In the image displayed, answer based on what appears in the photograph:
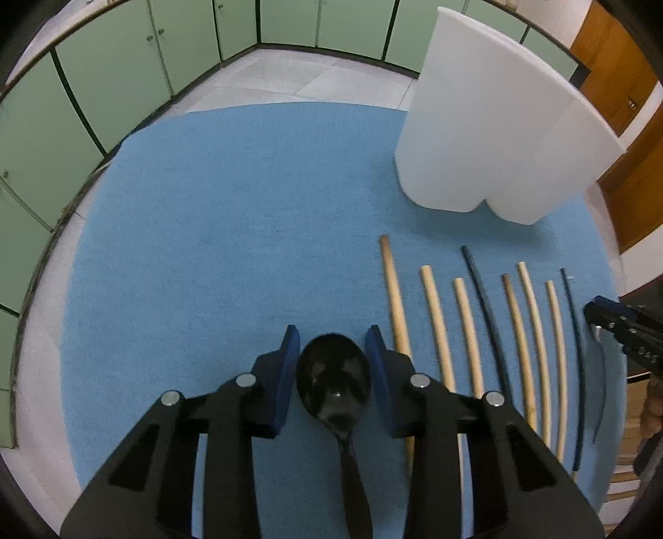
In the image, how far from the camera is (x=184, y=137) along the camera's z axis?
17.1 cm

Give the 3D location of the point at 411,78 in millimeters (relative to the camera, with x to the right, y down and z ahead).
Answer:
(496, -1234, 1222)

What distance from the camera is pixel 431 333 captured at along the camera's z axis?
13.1 cm

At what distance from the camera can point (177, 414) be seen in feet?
0.179

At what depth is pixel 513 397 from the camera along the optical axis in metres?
0.119

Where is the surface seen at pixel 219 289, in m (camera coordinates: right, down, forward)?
(-0.062, 0.009, 0.129)

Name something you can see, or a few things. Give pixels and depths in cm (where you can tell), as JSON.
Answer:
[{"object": "black spoon", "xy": [334, 384], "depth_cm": 9.5}, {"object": "wooden door", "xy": [639, 176]}, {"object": "white two-part holder", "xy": [493, 137], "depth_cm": 9.0}, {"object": "blue mat", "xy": [232, 232], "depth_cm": 14.2}]

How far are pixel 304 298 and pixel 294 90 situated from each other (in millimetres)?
1298

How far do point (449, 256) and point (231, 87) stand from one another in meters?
1.456

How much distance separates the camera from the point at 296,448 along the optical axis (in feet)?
0.338

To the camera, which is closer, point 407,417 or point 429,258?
point 407,417

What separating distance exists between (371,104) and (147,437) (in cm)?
132.1

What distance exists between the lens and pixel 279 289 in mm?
132

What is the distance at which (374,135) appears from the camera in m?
0.186

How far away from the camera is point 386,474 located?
0.100 m

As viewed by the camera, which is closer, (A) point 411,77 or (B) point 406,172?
(B) point 406,172

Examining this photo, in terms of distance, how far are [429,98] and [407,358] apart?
12.9cm

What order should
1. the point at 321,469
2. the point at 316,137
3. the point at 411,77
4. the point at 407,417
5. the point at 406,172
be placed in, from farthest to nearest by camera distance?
the point at 411,77 → the point at 316,137 → the point at 406,172 → the point at 321,469 → the point at 407,417
